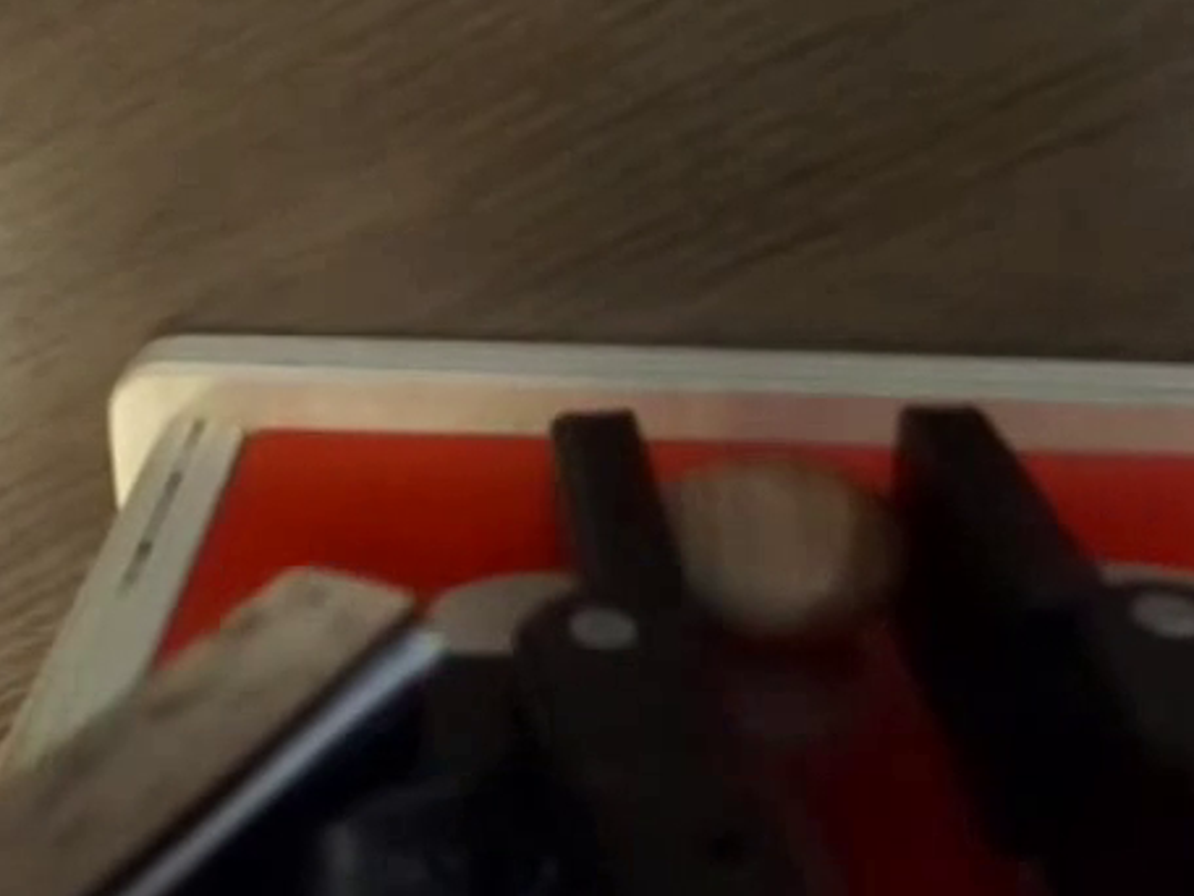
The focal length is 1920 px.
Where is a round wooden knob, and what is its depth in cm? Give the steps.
Pixel: (792, 541)
Edge pixels: (775, 459), (796, 634)
Apparent span = sqrt((796 - 775)^2 + (634 - 459)^2) = 176 px
Actual span ≈ 1.6 cm
Distance from the camera = focal length * actual span / apparent span = 1920 * 1.6 / 176 = 17.5 cm
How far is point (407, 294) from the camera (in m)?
0.22
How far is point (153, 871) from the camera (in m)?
0.10
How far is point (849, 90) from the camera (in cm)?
20.5
